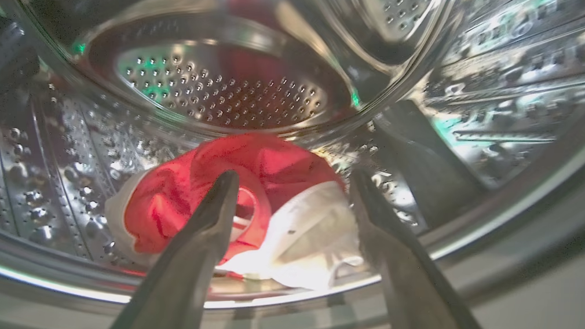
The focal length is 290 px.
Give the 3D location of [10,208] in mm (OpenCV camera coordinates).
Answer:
(-220, 34, 222)

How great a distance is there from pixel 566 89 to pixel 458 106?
0.092m

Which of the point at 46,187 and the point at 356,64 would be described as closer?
the point at 46,187

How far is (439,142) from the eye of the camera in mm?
285

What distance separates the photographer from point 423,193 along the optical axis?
274 mm

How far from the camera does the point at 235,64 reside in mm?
365

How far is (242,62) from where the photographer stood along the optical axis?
364 mm

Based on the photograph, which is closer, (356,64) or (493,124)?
(493,124)

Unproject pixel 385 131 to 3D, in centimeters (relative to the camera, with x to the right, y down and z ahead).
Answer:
(11.4, -4.0, 34.5)

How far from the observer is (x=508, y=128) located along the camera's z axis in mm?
238

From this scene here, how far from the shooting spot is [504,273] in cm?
12.5

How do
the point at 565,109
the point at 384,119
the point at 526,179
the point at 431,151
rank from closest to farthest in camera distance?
the point at 526,179 < the point at 565,109 < the point at 431,151 < the point at 384,119

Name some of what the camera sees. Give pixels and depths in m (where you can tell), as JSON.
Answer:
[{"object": "steel drum", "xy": [222, 83], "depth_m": 0.381}, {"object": "red garment", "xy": [270, 167]}, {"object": "white cloth", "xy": [309, 234]}]

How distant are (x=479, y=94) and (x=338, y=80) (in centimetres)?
17.2

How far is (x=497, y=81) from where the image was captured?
0.256m

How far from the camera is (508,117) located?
9.45 inches

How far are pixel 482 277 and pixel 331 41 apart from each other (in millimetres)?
301
